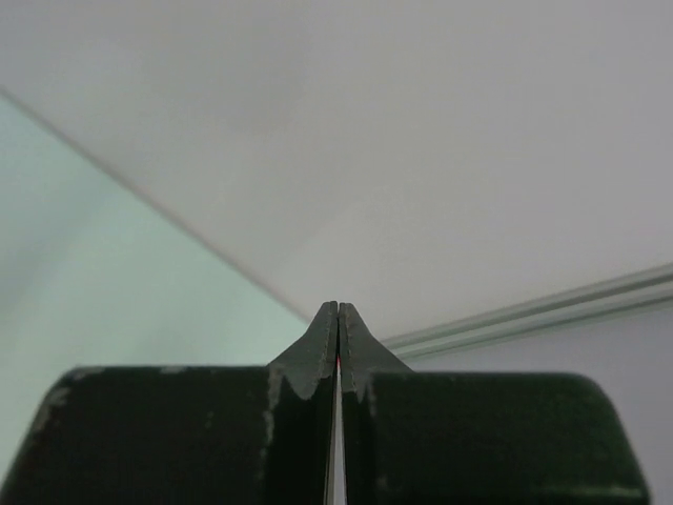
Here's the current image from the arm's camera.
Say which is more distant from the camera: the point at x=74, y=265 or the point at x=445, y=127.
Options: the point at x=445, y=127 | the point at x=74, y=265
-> the point at x=74, y=265
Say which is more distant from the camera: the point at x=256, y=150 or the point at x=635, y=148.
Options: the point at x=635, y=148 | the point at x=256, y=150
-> the point at x=256, y=150
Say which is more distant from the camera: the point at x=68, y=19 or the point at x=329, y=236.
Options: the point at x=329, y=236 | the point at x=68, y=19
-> the point at x=329, y=236
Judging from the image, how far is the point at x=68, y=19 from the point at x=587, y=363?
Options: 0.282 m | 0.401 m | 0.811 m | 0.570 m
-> 0.570 m
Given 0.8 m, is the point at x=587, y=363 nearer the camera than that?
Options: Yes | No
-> Yes
